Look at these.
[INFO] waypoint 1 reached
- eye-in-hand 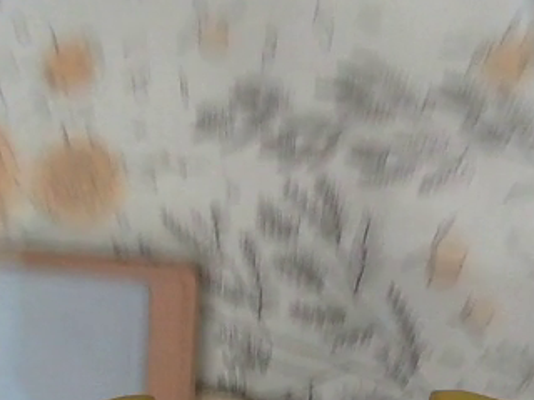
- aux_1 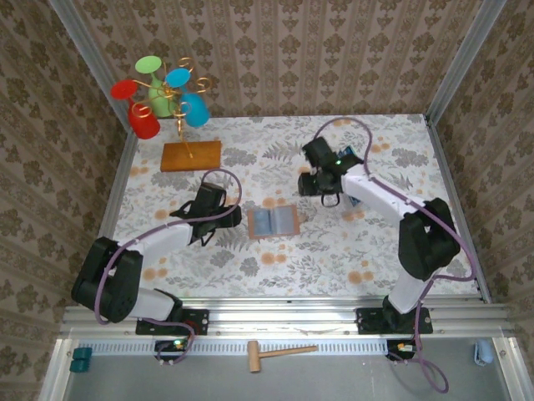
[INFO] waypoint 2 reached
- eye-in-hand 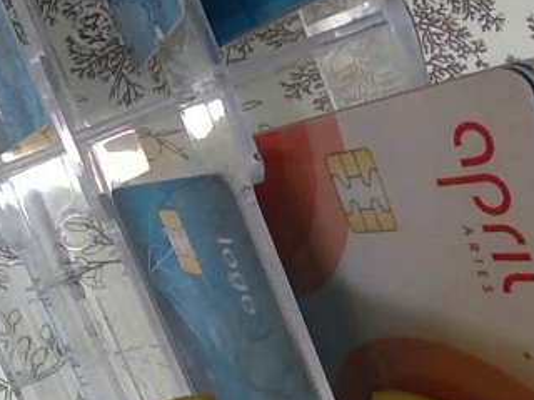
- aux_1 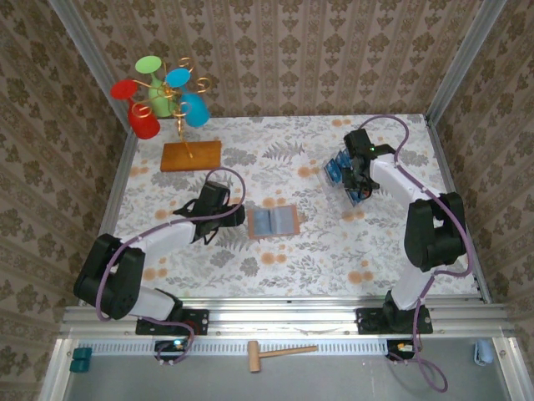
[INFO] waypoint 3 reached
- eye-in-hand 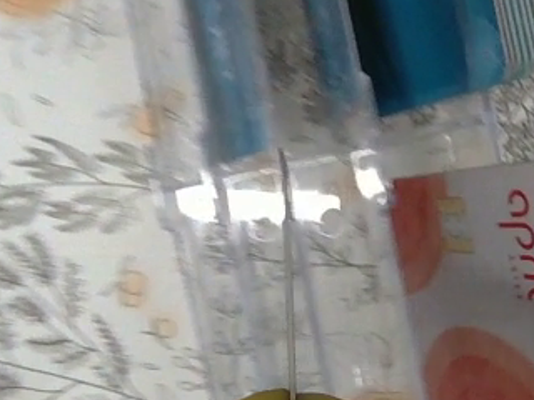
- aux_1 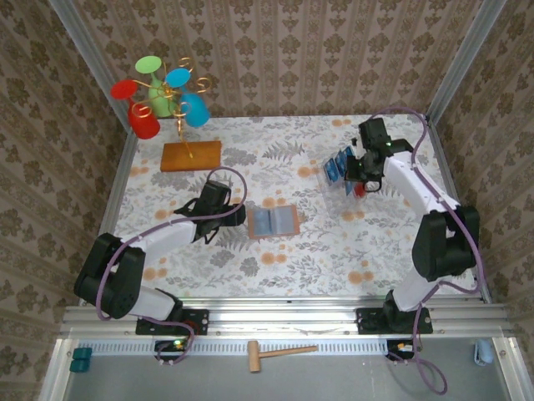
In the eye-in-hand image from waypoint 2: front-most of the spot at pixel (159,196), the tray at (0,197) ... The spot at pixel (159,196)
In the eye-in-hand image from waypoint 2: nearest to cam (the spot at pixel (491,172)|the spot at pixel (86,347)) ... The spot at pixel (491,172)
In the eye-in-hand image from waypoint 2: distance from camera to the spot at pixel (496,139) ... 0.064m
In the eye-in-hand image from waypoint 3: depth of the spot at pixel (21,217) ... 0.252m
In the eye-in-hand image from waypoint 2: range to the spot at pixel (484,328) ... 0.075m
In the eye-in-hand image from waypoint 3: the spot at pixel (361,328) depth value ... 0.226m
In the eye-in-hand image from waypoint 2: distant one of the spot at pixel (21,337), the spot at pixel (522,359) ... The spot at pixel (21,337)
